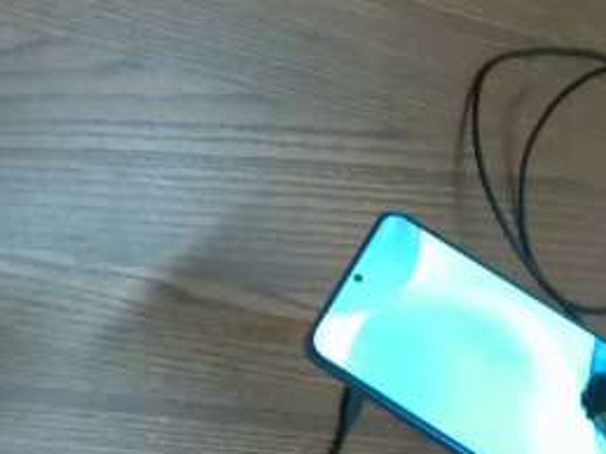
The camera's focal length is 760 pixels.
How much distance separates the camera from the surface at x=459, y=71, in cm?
54.6 cm or so.
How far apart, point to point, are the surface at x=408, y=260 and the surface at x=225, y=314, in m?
roughly 0.183 m
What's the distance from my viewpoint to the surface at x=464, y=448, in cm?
Depth: 27.9 cm.
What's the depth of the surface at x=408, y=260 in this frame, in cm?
The camera is 30.6 cm from the surface at x=408, y=260.
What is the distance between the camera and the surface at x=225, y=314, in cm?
It's about 46.1 cm away.
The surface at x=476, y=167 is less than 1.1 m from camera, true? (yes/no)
yes
